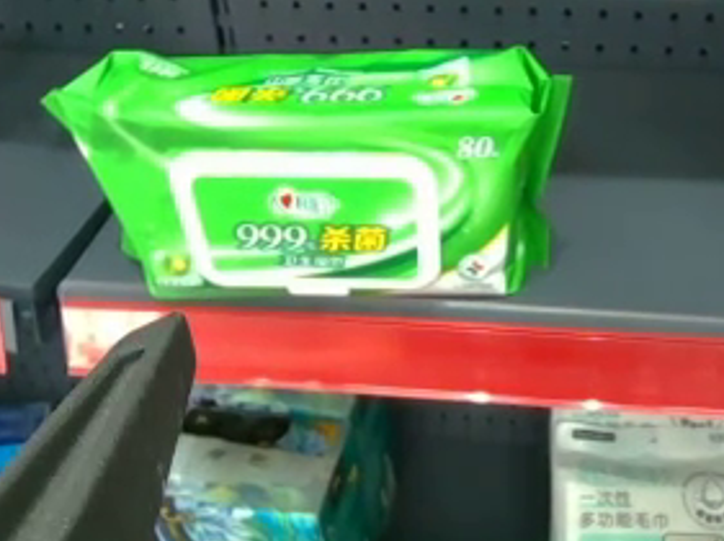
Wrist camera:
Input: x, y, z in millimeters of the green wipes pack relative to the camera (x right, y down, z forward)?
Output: [-51, -86, 347]
